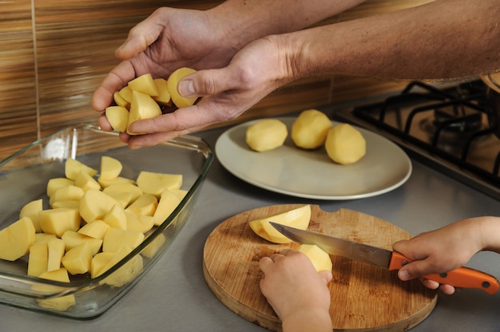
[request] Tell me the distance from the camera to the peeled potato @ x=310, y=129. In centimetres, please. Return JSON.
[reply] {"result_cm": 104.7}
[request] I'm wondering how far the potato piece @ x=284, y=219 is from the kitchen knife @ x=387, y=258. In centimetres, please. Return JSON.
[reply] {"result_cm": 10.8}
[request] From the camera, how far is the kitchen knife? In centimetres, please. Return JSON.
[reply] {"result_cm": 80.9}
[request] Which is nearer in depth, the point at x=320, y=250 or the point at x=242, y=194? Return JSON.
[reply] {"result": "point at x=320, y=250"}
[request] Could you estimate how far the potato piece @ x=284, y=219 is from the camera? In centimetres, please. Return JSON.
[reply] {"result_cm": 85.8}
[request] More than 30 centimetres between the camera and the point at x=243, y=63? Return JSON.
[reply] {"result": true}
